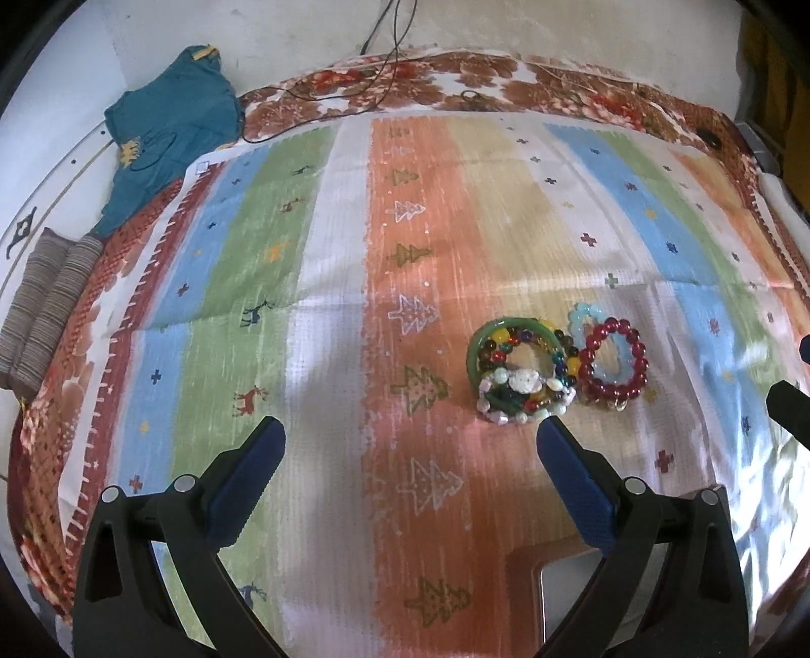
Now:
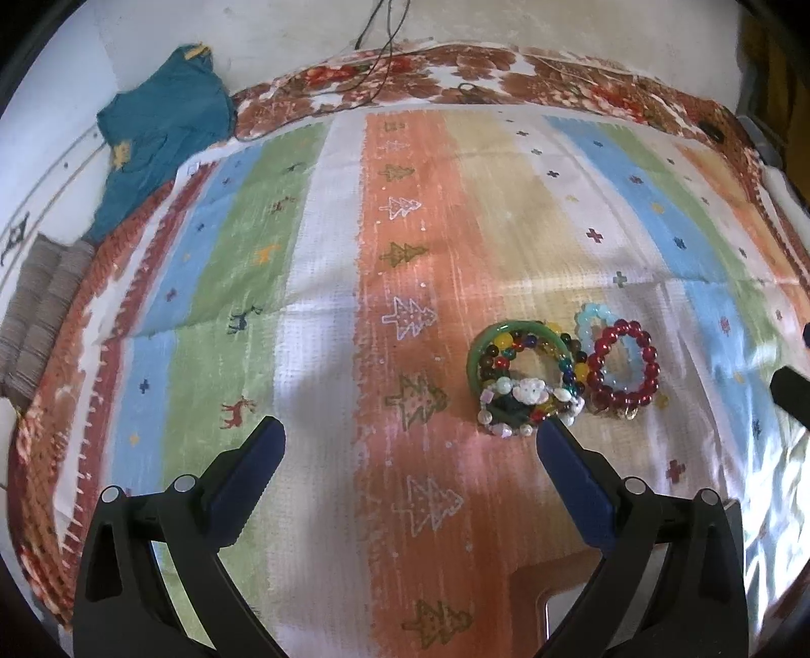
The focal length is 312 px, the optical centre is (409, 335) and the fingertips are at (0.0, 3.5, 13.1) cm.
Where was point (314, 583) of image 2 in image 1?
[320, 562]
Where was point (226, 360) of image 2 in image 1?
[239, 351]
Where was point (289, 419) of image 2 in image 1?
[300, 405]
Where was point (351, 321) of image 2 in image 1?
[359, 316]
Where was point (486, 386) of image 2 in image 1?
[485, 377]
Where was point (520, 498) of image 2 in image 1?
[516, 481]
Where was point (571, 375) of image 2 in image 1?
[563, 367]
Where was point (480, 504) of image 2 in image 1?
[478, 486]
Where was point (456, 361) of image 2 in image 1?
[457, 354]
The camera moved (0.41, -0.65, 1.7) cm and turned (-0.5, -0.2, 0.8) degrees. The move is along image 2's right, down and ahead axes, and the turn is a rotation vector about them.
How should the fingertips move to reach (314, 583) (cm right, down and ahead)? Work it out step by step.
In image 1: (320, 562)
Lens distortion: too large to triangulate
Estimated depth ≈ 13.7 cm
Right of the camera ≈ -5.7 cm
Down from the camera ≈ 14.9 cm
Offset = (right, down, depth) - fingertips = (-5.7, 14.9, 13.7) - (0.0, 3.5, 13.1) = (-5.7, 11.4, 0.6) cm
Between the fingers? no
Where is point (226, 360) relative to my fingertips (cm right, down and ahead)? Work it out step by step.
In image 1: (239, 351)
Lens distortion: too large to triangulate
Estimated depth ≈ 21.9 cm
Right of the camera ≈ -14.7 cm
Down from the camera ≈ 2.0 cm
Offset = (right, down, depth) - fingertips = (-14.7, 2.0, 21.9) - (0.0, 3.5, 13.1) = (-14.7, -1.5, 8.8) cm
Between the fingers? no
